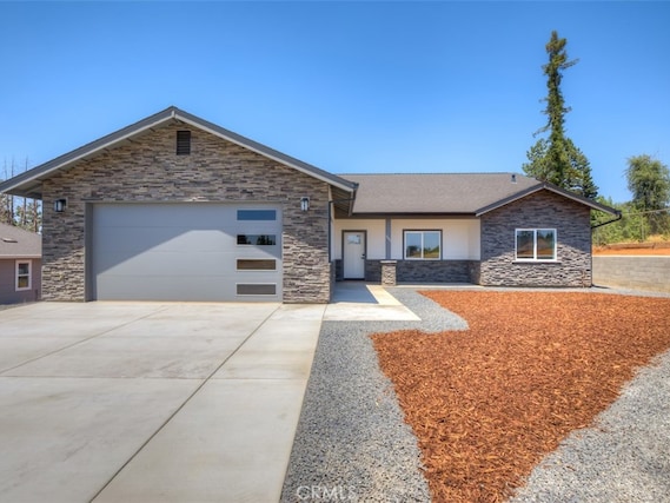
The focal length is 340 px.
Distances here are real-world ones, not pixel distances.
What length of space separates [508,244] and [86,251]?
15125mm

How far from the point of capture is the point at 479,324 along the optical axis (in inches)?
279

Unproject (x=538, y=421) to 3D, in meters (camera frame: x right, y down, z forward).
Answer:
(1.85, 1.54, 3.19)

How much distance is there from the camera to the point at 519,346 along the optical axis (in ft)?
18.0

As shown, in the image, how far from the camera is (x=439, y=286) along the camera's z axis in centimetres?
1448

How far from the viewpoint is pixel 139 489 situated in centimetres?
220

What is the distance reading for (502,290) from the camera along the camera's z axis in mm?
13235

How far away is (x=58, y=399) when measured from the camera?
136 inches

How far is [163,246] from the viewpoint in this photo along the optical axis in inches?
380

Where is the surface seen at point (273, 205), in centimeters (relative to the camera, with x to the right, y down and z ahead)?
(-177, -132, 969)

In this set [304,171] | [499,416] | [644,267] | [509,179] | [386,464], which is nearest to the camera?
[386,464]

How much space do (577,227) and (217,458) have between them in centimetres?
1602

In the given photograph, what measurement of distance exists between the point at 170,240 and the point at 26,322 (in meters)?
3.72

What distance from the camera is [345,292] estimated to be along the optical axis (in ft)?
39.9

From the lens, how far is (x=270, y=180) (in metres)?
9.56

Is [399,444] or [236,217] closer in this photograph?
[399,444]

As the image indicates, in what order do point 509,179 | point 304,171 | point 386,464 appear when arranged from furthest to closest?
point 509,179 > point 304,171 > point 386,464

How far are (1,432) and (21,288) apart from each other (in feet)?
72.4

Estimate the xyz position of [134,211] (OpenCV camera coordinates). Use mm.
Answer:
(-5869, -1176, 9689)

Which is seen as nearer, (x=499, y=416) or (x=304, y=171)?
(x=499, y=416)

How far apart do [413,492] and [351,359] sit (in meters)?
2.69

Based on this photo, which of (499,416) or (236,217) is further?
(236,217)

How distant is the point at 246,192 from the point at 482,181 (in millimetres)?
14511
